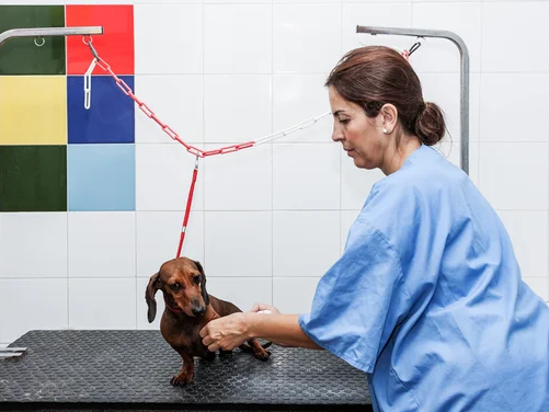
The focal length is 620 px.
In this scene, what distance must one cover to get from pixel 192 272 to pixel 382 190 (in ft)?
2.13

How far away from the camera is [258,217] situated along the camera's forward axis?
2321 millimetres

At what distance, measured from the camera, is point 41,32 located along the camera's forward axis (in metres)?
1.93

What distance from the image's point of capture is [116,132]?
229 cm

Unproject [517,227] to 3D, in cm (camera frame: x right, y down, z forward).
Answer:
(90, 8, 234)

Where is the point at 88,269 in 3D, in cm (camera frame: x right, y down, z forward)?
(-70, 24, 233)

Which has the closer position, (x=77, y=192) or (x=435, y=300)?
(x=435, y=300)

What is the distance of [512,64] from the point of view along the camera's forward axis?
2.29m

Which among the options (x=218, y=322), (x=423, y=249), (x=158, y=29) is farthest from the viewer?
(x=158, y=29)

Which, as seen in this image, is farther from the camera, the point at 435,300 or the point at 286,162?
the point at 286,162

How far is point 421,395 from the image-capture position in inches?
45.0

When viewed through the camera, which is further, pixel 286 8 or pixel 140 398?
pixel 286 8

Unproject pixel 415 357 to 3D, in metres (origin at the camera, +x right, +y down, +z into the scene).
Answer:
(0.26, 0.28, 1.15)

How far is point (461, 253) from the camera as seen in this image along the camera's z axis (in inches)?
45.0

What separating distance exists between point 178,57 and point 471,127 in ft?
3.63

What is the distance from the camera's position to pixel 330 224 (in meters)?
2.33

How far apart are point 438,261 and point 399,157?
0.28 metres

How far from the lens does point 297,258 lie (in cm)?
234

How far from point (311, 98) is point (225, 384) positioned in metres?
1.12

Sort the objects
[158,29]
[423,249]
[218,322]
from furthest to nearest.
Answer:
[158,29]
[218,322]
[423,249]

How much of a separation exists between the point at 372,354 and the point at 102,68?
1526 millimetres

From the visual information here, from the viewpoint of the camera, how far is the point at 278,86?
2291mm

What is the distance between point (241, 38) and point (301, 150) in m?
0.46
